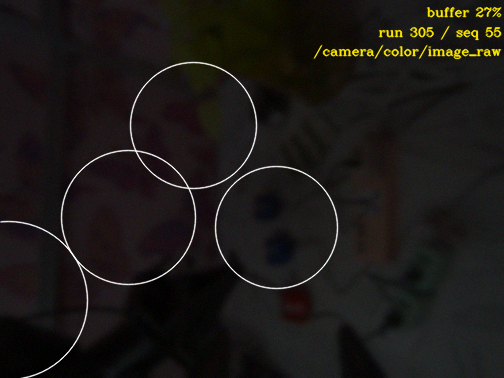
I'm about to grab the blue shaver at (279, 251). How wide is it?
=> 2.4 in
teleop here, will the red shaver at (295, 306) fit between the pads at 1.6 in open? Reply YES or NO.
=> NO
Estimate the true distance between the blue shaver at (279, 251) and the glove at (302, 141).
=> 8.1 in
